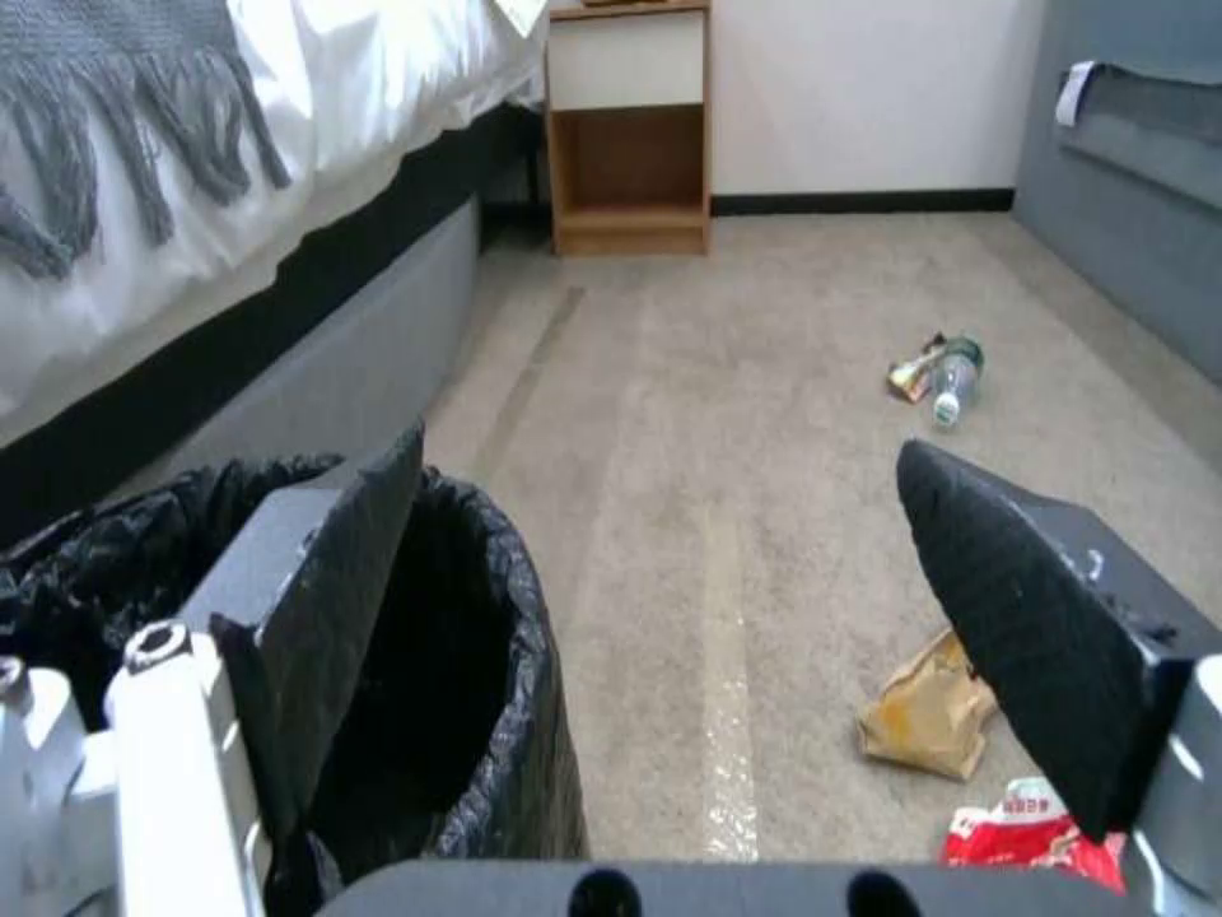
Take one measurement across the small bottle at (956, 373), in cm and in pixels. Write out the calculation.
Real size: about 14.2 cm
Endpoints: (940, 426), (968, 338)
Size in the image = sqrt((968 - 940)^2 + (426 - 338)^2) = 92 px
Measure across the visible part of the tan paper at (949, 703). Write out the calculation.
Real size: about 8.6 cm
Endpoints: (886, 685), (988, 715)
Size in the image = sqrt((988 - 886)^2 + (715 - 685)^2) = 106 px
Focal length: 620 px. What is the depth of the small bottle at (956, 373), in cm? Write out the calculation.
Depth = focal length * real size / size in the image = 620 * 14.2 / 92 = 95.7 cm
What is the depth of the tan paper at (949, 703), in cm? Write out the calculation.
Depth = focal length * real size / size in the image = 620 * 8.6 / 106 = 50.3 cm
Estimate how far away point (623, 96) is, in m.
1.470
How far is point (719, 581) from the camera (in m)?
0.707
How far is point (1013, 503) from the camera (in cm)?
10.2
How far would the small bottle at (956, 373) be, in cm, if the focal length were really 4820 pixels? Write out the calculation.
Depth = focal length * real size / size in the image = 4820 * 14.2 / 92 = 744.0 cm
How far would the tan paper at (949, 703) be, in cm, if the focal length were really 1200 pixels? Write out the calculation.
Depth = focal length * real size / size in the image = 1200 * 8.6 / 106 = 97.4 cm
